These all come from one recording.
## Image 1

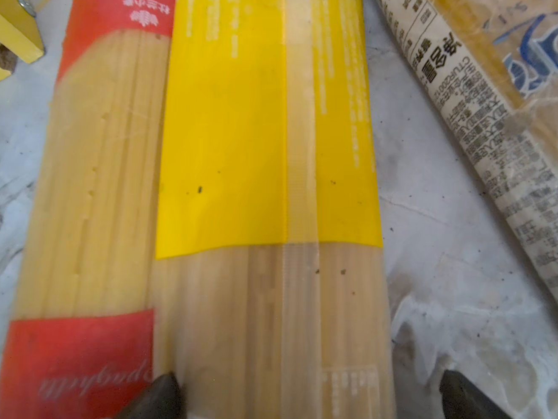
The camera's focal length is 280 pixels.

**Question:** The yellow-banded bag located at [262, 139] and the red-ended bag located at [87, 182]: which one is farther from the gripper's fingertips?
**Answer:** The red-ended bag

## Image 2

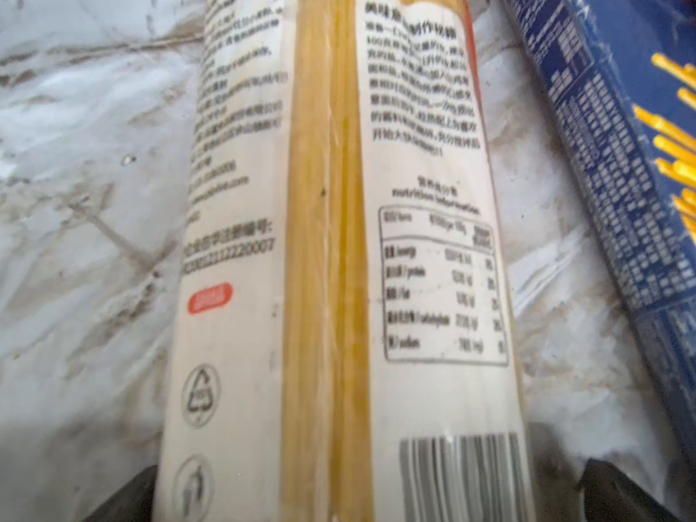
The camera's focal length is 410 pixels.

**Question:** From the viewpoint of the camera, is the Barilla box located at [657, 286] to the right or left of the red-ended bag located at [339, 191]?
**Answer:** Right

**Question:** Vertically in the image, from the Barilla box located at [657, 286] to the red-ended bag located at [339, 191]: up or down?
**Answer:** Up

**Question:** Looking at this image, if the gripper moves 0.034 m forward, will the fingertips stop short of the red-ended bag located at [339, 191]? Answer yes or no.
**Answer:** No

